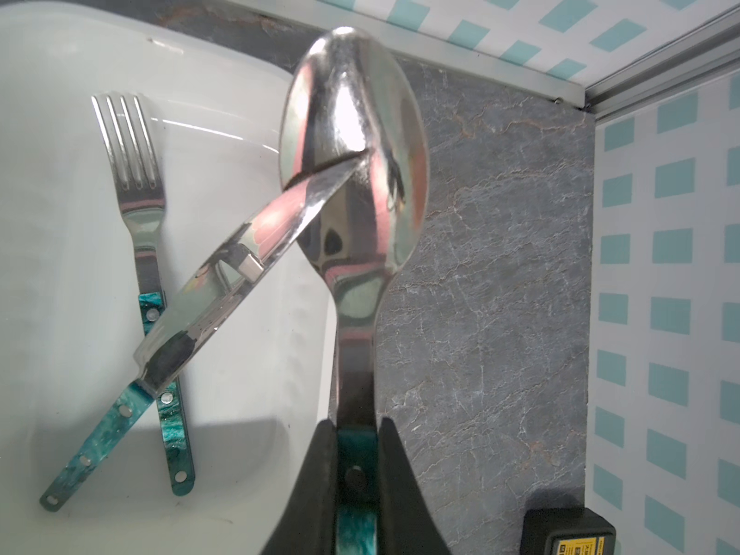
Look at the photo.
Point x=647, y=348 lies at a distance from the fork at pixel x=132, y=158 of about 0.460 m.
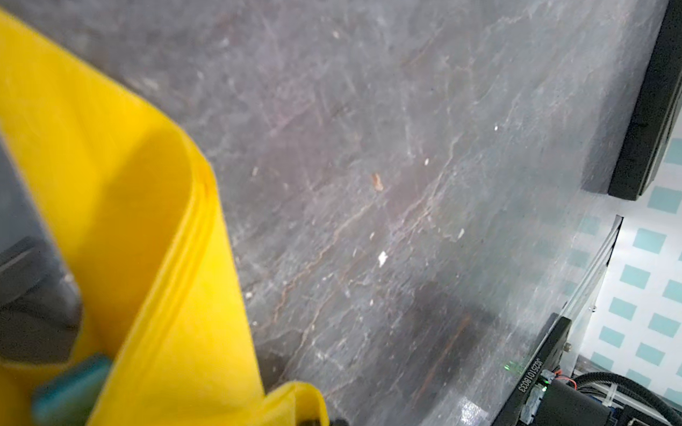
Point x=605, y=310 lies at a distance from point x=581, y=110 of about 0.505 m.
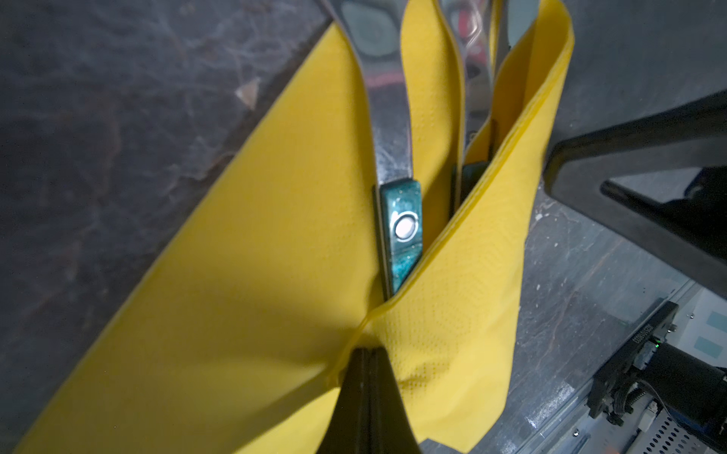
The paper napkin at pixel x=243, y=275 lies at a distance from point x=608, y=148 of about 0.117 m.
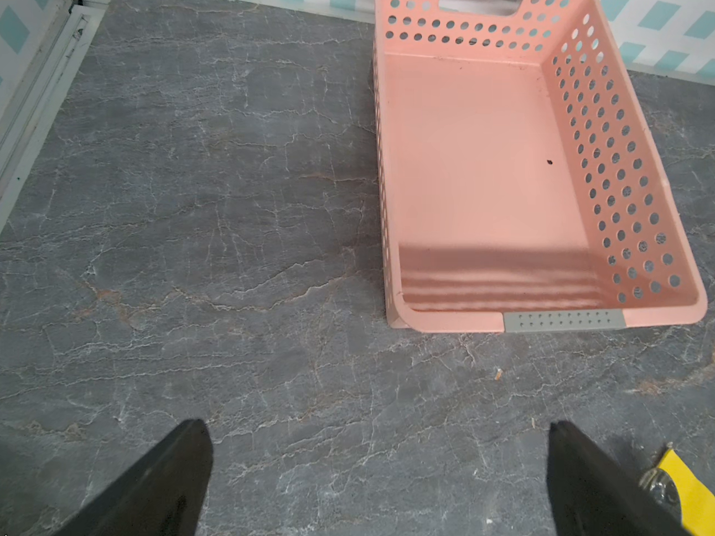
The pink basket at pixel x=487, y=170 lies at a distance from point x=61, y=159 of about 0.370 m.
